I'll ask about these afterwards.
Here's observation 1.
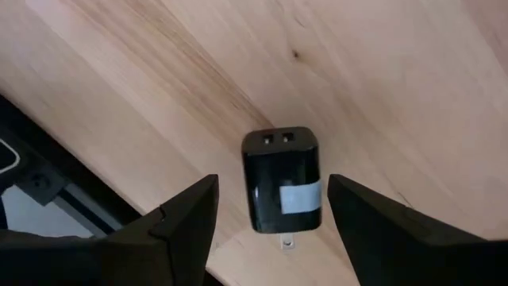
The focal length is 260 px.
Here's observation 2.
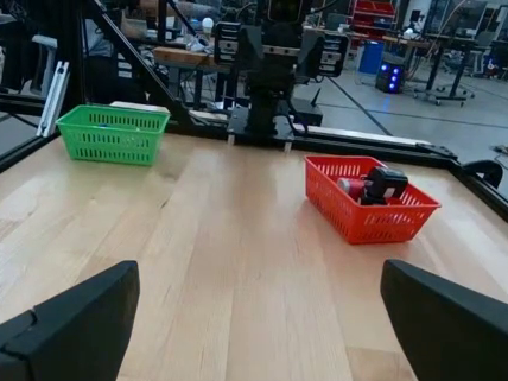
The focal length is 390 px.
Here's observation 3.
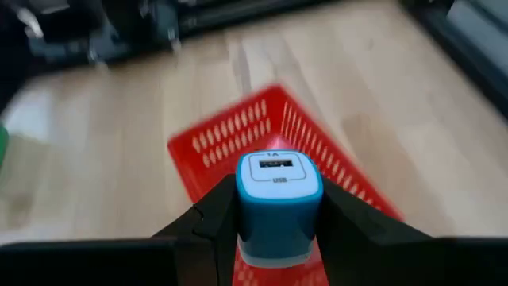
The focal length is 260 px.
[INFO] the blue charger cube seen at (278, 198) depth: 8.0 cm
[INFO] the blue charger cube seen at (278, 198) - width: 2.5 cm
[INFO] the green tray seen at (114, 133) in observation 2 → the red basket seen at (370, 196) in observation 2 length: 36.3 cm
